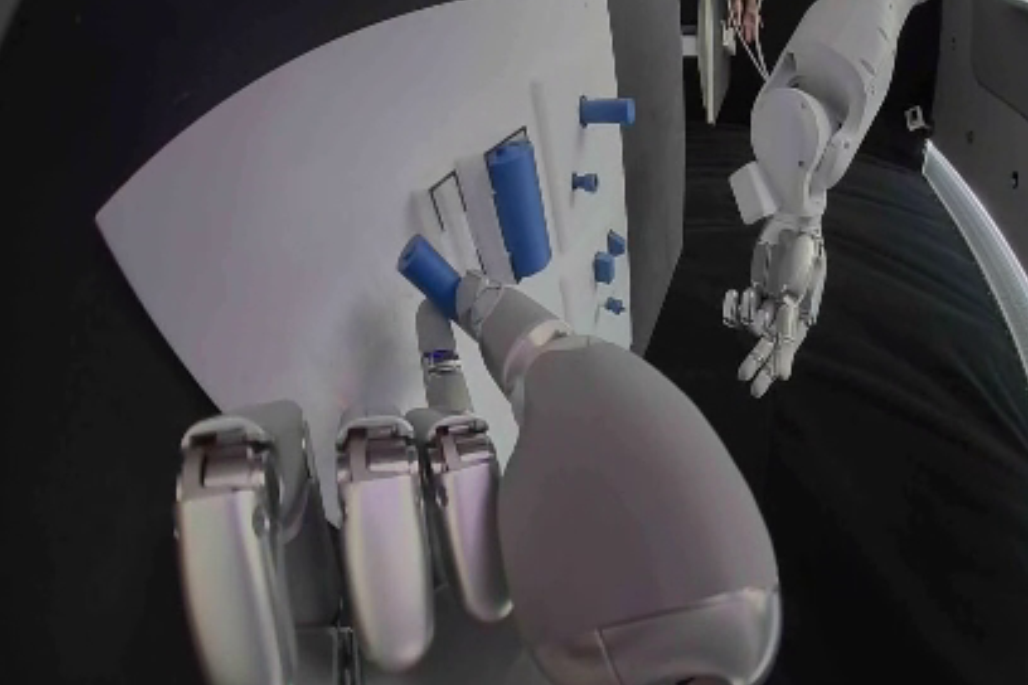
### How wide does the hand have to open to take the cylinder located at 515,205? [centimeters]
Measured across, the cylinder located at 515,205 comes to 2.5 cm.

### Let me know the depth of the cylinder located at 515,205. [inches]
The cylinder located at 515,205 is at a depth of 6.8 in.

